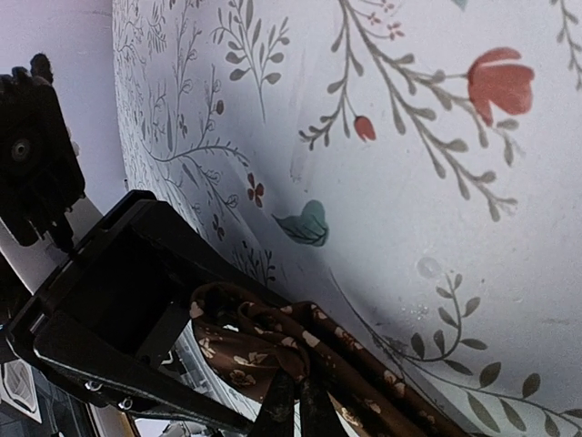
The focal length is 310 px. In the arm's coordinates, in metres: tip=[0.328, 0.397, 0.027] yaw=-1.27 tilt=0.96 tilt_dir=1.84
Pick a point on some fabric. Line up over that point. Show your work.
Fabric: at (294, 339)
Where the gripper would land: (296, 374)
Error right in the picture ≈ -0.002 m
Error up in the picture ≈ 0.015 m
Picture right, in the arm's axes = (cos(yaw), sin(yaw)) = (cos(-1.27), sin(-1.27)) = (0.296, -0.955)
Picture up, in the arm's axes = (-sin(yaw), cos(yaw)) = (0.955, 0.296)
Move = error right * picture right + error up * picture up = -0.002 * (0.296, -0.955) + 0.015 * (0.955, 0.296) = (0.014, 0.006) m
Goal = tip + move = (0.328, 0.397) + (0.014, 0.006) = (0.342, 0.403) m
Distance to move = sqrt(0.014^2 + 0.006^2) = 0.015 m
Lined up before the move (within 0.02 m)? 0.015 < 0.02, so yes
